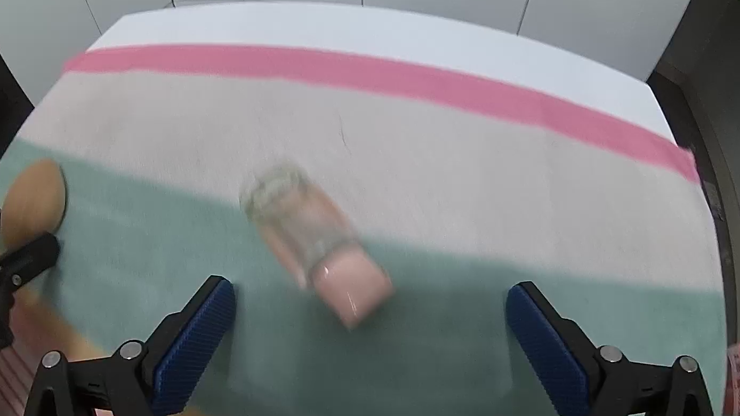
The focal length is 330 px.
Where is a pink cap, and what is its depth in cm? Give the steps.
Location: (350, 283)
Edges: (328, 257), (374, 308)
Apparent size = sqrt((374 - 328)**2 + (308 - 257)**2) = 69 px
Actual size ~ 2.0 cm
Depth = focal length * actual size / apparent size = 330 * 2.0 / 69 = 9.6 cm
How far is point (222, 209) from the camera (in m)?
0.128
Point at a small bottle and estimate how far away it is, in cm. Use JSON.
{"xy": [303, 228], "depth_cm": 10.2}
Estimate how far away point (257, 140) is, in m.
0.148
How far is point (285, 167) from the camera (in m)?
0.140
